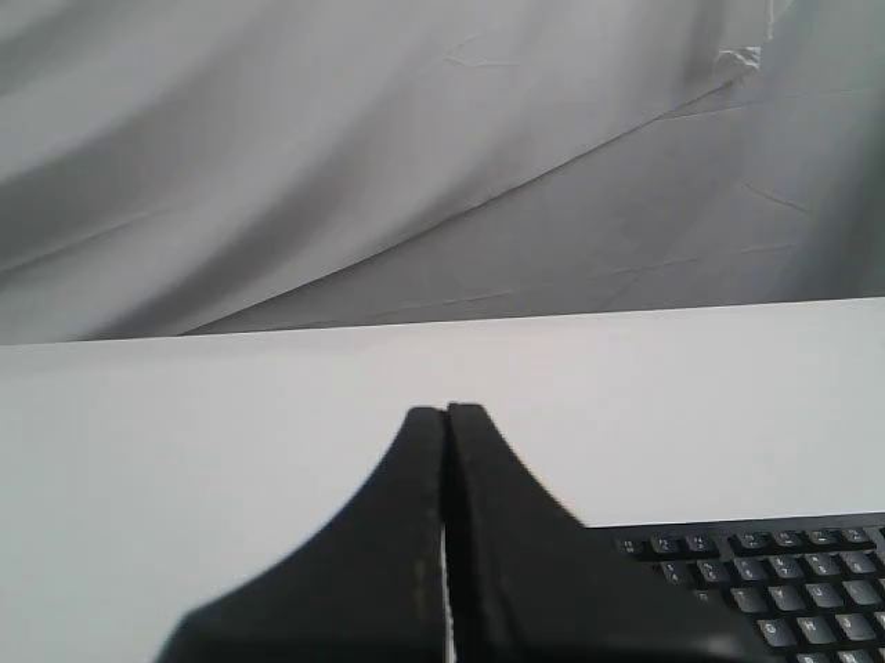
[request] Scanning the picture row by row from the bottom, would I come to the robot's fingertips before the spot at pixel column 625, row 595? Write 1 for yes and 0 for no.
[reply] 0
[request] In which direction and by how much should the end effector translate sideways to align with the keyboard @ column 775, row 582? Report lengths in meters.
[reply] 0.109 to the right
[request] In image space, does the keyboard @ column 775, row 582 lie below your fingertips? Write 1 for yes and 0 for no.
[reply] 1
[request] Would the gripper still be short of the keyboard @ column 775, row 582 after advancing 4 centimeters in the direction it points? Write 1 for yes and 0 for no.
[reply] 1
